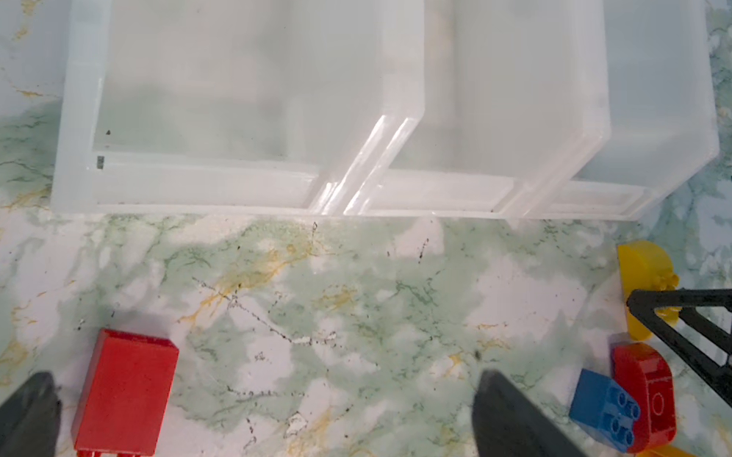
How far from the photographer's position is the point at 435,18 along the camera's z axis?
1.005 feet

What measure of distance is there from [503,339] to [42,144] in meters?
0.287

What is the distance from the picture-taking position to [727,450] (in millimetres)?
509

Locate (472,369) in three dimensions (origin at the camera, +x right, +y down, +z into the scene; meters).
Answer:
(0.058, 0.073, 0.335)

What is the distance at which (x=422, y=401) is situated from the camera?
311mm

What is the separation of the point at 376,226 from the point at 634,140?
0.194 meters

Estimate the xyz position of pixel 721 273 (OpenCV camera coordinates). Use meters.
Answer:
(0.295, 0.028, 0.513)

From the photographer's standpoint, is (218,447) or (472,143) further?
(472,143)

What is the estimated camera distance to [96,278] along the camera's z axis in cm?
20.0

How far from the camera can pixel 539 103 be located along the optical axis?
279 mm

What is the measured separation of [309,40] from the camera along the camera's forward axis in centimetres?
22.8

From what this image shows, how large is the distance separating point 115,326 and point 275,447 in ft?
0.317

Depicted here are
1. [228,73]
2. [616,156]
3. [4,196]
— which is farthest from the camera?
[616,156]

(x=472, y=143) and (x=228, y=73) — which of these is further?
(x=472, y=143)

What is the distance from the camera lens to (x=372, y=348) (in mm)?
290

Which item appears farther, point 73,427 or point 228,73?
point 228,73

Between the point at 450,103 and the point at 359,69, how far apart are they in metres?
0.130

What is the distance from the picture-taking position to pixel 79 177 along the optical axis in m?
0.153

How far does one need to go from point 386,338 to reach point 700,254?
0.331 metres

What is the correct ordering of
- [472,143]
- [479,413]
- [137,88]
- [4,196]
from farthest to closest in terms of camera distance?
[472,143]
[137,88]
[4,196]
[479,413]

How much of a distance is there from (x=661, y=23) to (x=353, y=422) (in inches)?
11.79

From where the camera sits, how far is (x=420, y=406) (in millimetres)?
311

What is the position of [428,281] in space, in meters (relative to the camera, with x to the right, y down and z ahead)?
(0.033, 0.026, 0.312)
